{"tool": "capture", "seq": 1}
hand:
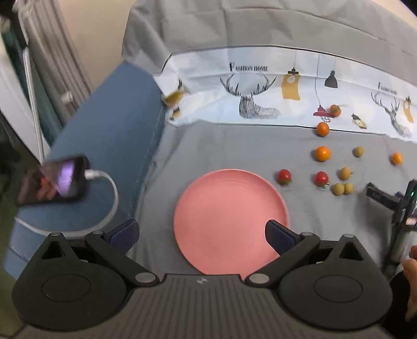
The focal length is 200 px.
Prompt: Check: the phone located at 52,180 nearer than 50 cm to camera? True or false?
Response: True.

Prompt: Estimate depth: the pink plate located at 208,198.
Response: 37.1 cm.

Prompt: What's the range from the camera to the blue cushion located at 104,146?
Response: 30.7 cm.

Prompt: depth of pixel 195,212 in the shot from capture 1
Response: 35.5 cm.

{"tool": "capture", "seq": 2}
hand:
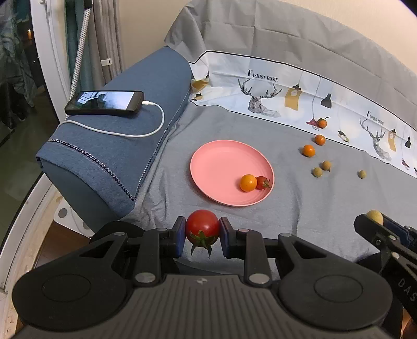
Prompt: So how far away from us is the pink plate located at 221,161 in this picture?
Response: 47.5 cm.

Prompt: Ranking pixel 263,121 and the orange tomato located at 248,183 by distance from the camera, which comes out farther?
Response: Pixel 263,121.

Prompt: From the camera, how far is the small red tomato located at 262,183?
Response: 42.0 cm.

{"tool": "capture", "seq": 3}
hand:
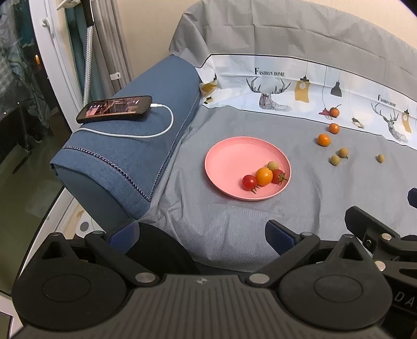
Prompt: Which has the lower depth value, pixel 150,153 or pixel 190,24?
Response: Pixel 150,153.

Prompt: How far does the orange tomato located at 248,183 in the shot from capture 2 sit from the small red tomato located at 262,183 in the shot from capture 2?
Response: 3.6 cm.

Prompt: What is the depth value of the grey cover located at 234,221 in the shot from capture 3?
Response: 35.7 cm.

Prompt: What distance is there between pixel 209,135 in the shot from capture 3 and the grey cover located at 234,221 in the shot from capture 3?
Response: 26.7 cm.

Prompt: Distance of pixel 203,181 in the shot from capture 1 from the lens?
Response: 37.8 cm.

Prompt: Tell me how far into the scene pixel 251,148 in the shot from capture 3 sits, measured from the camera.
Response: 48.3 cm.

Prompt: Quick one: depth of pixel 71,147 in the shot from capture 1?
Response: 29.0 cm.

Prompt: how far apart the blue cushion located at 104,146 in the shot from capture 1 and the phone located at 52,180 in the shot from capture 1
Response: 11.3 cm.

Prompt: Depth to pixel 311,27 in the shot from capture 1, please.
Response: 39.6 cm.

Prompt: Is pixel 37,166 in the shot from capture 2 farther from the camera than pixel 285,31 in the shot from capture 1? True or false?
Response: True.

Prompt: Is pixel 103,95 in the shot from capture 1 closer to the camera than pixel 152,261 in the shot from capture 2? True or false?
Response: False.

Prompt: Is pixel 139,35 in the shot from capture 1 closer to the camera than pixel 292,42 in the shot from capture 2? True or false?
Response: True.

